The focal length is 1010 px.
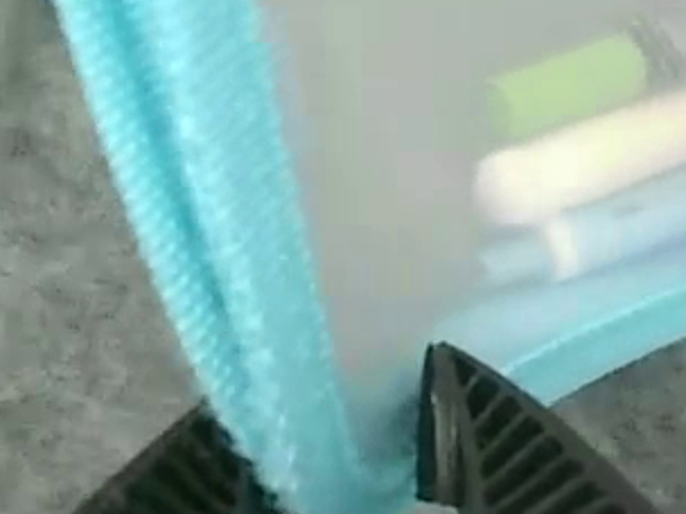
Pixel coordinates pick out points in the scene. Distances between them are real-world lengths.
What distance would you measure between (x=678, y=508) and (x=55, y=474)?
0.123 m

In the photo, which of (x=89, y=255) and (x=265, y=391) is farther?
(x=89, y=255)

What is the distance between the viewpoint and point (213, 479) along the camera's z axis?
0.110 m

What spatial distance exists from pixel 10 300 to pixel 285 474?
0.310 feet

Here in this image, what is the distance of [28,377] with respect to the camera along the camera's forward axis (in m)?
0.195

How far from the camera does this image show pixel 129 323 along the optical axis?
0.640 feet

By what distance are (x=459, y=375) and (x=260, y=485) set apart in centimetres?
3.0

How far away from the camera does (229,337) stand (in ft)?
0.382

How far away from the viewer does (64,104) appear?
0.191 metres

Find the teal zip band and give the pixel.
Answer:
[174,134]

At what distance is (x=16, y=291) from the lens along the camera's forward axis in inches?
7.60

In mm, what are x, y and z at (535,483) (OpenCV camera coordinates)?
(20, 24, 106)

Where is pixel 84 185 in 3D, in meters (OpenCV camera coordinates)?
(-0.047, -0.013, 0.192)

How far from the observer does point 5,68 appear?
18.9 cm

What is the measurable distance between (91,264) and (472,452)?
102 millimetres

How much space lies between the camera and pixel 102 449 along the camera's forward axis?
19.7 cm
